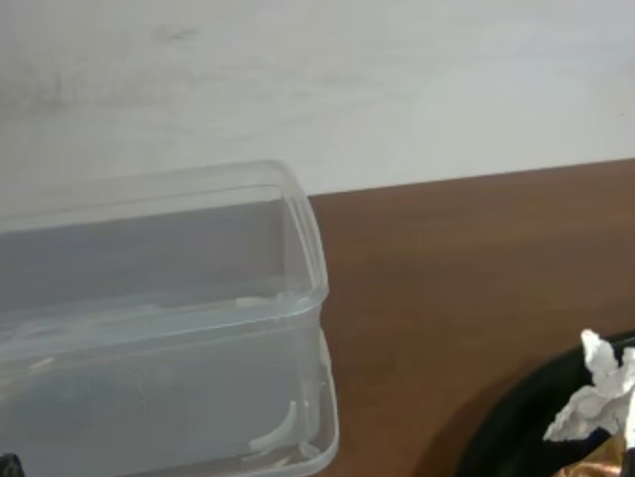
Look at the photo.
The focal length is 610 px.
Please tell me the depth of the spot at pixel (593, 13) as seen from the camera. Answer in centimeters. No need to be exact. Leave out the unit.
59

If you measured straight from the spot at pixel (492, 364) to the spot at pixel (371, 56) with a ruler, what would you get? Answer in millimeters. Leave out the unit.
326

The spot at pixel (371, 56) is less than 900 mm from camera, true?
yes

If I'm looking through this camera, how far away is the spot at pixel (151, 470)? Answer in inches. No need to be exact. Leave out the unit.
12

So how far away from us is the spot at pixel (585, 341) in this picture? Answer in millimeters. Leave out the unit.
342

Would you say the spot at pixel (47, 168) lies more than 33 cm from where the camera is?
yes

